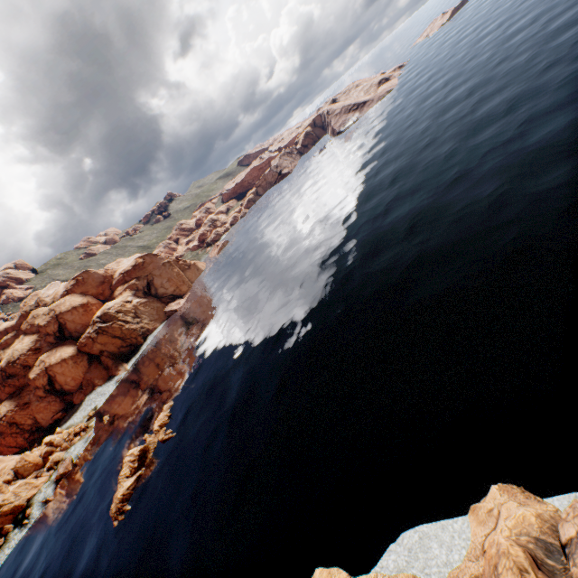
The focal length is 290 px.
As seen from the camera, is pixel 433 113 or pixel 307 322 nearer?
pixel 307 322

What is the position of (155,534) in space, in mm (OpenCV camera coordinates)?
(-14865, 27362, 32250)

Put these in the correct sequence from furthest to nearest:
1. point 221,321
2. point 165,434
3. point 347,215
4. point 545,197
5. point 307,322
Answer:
1. point 221,321
2. point 347,215
3. point 165,434
4. point 307,322
5. point 545,197

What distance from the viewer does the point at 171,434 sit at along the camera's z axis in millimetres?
44594

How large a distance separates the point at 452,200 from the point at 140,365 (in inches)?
3236

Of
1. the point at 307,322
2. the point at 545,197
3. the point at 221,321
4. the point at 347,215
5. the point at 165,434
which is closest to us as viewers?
the point at 545,197

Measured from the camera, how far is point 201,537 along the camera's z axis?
91.8 feet

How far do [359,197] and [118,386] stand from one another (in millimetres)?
79000

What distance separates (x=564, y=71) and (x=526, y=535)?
62.5 metres

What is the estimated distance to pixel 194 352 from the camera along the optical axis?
201ft

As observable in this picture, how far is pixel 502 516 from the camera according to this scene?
1405 cm

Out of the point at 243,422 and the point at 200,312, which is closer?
the point at 243,422

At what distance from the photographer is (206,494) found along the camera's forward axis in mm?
31484

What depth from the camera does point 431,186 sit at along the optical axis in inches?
1805

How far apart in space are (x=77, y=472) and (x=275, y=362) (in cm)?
5096

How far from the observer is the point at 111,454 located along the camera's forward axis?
5316 cm

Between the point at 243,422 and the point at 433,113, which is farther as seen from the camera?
the point at 433,113

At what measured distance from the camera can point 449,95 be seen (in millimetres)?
69812

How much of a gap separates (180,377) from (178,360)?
24.5ft

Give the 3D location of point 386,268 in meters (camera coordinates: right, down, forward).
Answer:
(13.05, -2.71, 38.50)

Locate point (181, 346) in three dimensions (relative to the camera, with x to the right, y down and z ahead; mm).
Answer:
(-25505, 13667, 68875)

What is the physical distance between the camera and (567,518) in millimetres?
9719

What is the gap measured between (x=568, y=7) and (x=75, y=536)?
13113 cm
